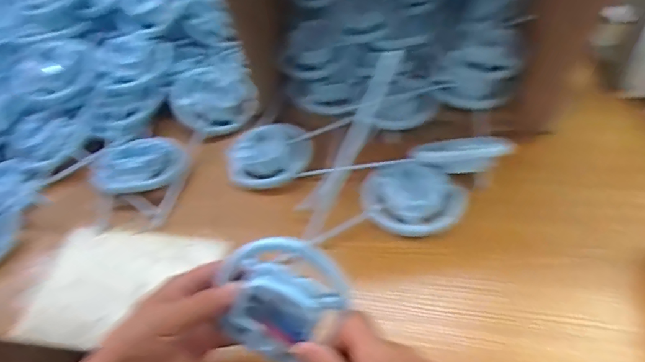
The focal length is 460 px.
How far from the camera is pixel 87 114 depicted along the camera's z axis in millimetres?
640

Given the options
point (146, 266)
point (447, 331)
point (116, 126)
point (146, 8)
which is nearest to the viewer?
point (447, 331)

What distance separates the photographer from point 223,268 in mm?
363

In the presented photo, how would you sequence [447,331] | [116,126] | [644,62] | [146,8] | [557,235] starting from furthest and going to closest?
1. [146,8]
2. [116,126]
3. [644,62]
4. [557,235]
5. [447,331]

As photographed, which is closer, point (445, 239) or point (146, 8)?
point (445, 239)

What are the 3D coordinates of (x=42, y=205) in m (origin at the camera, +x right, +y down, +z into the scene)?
(-0.341, 0.030, 0.556)

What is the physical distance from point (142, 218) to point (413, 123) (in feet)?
1.190

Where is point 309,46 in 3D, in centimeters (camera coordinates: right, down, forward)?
(-1.8, -18.7, 63.6)

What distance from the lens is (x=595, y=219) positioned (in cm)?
48.2

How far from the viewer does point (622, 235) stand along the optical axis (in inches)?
18.41

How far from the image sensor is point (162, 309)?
13.81 inches

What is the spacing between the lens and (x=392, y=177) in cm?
52.4

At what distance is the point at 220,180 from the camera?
587mm

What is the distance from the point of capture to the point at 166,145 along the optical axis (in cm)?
63.0

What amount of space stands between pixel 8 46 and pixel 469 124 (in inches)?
26.36

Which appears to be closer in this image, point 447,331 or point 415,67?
point 447,331

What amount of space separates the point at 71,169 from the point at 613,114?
699 millimetres

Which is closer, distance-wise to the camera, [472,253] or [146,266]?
[472,253]

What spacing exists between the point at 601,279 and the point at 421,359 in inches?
10.05

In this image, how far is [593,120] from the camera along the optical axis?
585 mm

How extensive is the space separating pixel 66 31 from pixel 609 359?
83.1 centimetres

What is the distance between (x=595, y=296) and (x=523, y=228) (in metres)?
0.091

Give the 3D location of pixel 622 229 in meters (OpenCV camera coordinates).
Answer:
(0.311, 0.050, 0.472)
